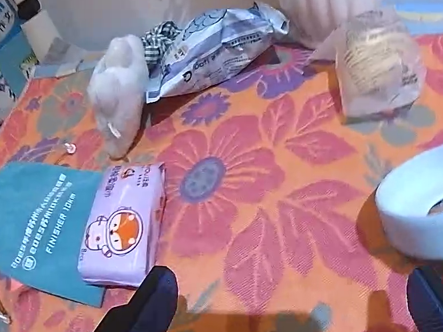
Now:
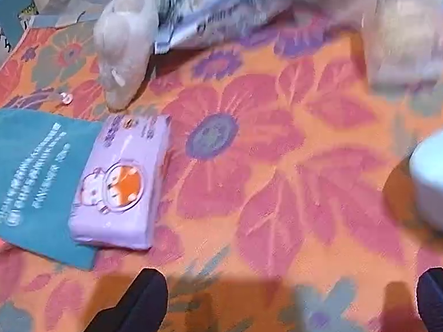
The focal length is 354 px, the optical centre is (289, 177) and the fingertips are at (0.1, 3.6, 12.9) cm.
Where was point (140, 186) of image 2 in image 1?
[138, 231]
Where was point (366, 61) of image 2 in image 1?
[341, 94]
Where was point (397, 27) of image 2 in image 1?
[366, 58]
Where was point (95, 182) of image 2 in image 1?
[99, 228]
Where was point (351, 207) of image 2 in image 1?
[327, 238]
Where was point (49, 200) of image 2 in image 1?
[59, 246]
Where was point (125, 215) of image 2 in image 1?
[126, 257]
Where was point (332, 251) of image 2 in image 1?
[309, 279]
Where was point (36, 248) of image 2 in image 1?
[51, 288]
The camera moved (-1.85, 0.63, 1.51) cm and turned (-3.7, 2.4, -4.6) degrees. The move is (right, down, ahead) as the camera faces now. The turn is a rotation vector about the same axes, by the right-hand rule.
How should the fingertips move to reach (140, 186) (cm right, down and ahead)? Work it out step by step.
Same point in image 1: (138, 231)
Lens distortion: too large to triangulate
Depth ≈ 15.5 cm
Right of the camera ≈ -7.0 cm
Down from the camera ≈ 0.4 cm
Offset = (right, down, depth) − fingertips = (-7.0, 0.4, 15.5) − (0.1, 3.6, 12.9) = (-7.1, -3.2, 2.6) cm
Between the fingers? no
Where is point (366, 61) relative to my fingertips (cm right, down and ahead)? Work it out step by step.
Same point in image 1: (341, 94)
Lens distortion: too large to triangulate
Depth ≈ 20.6 cm
Right of the camera ≈ 4.7 cm
Down from the camera ≈ -7.1 cm
Offset = (right, down, depth) − fingertips = (4.7, -7.1, 20.6) − (0.1, 3.6, 12.9) = (4.6, -10.7, 7.7) cm
Between the fingers? no
